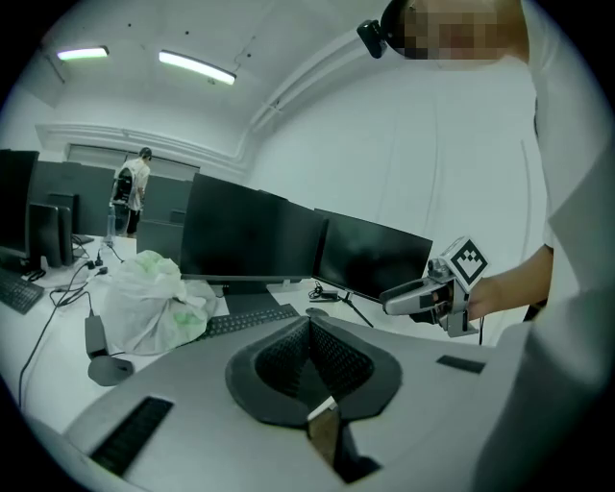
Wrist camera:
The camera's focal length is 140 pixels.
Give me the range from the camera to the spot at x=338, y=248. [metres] Roughly 0.725 m
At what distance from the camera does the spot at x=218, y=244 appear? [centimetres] Roughly 41.5 cm
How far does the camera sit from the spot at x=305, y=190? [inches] Roughly 54.7 in
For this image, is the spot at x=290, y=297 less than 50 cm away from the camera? No
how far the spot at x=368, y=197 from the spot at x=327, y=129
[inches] Roughly 38.8 in
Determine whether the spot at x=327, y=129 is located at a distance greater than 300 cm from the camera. No
